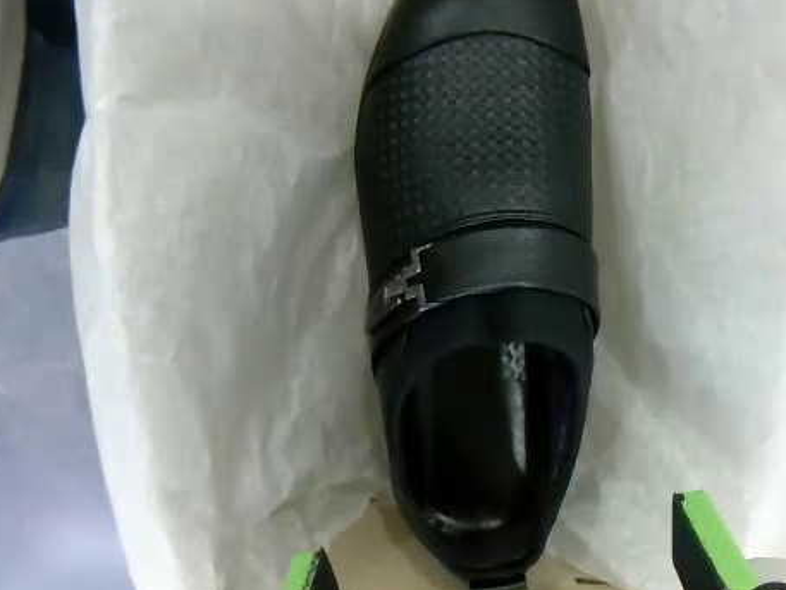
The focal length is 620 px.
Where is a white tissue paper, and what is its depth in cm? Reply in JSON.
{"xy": [771, 384], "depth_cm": 19.7}
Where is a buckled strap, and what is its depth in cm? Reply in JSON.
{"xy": [480, 260], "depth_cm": 19.3}
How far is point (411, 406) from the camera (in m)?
0.221
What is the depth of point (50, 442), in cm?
114.2
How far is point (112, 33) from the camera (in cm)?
13.2
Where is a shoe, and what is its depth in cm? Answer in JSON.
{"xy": [473, 126], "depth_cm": 19.6}
